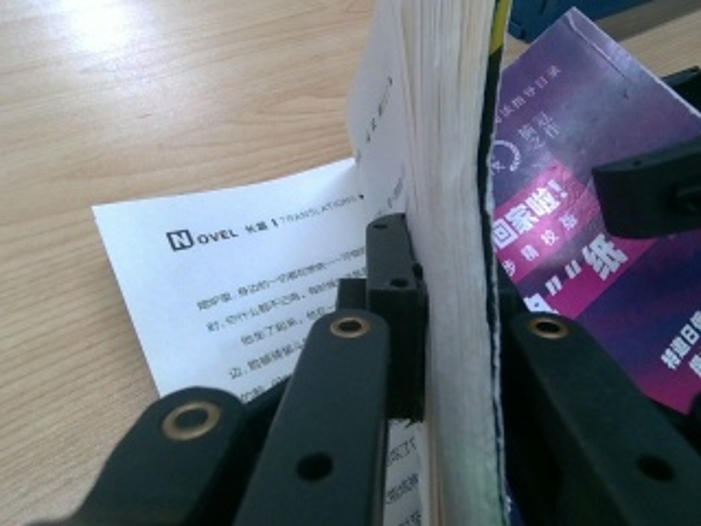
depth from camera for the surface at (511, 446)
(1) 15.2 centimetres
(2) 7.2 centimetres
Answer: 2
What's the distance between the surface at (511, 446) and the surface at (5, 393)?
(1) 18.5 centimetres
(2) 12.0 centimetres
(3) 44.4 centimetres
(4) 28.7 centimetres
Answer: 2
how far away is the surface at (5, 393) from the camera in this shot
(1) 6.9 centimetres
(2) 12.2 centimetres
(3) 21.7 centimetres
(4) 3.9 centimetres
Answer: 2
